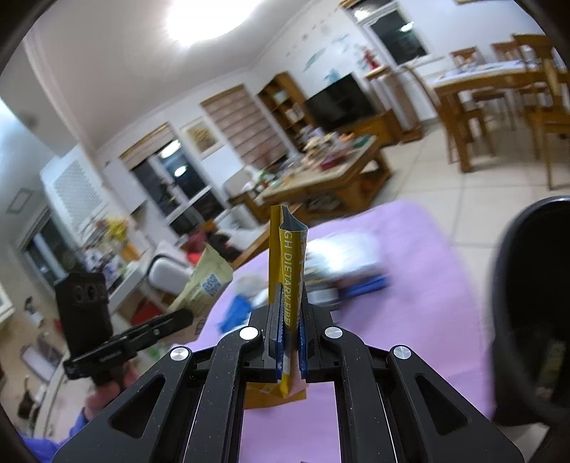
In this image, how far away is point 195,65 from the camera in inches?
106.19

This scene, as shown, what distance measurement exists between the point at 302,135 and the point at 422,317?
15.363ft

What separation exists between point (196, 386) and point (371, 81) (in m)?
3.702

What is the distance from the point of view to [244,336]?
3.00 inches

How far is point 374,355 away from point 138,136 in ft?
14.697

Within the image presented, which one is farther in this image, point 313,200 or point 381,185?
point 313,200

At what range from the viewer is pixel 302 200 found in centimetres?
234.6

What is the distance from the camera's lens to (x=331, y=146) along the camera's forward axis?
7.245 feet

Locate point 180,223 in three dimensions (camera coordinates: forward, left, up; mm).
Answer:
(3633, 1868, 269)

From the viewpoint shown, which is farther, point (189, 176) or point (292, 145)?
point (292, 145)

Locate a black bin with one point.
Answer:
[530,313]

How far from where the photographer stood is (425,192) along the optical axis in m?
1.657

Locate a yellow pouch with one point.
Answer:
(286, 263)

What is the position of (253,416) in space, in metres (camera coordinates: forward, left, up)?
(0.231, 0.044, -0.247)

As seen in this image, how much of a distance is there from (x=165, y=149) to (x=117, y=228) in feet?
7.791

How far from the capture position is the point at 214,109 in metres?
3.780

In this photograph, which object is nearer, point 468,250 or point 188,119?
point 468,250

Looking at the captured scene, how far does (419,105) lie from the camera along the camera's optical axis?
99.25 inches

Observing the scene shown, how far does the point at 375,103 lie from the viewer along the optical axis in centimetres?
284.3
